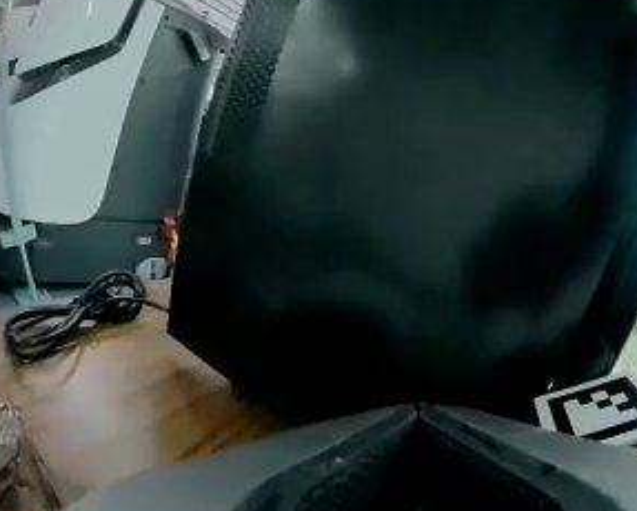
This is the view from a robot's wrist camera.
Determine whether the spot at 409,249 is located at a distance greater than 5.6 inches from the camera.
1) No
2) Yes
2
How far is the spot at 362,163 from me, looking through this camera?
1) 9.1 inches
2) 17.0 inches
1
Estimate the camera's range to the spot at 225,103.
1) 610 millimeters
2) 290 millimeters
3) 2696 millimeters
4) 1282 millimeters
2
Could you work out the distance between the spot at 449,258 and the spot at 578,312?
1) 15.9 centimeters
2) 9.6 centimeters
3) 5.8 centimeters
2
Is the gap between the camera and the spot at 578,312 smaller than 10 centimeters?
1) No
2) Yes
1
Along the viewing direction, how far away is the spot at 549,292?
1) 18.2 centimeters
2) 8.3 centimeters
1
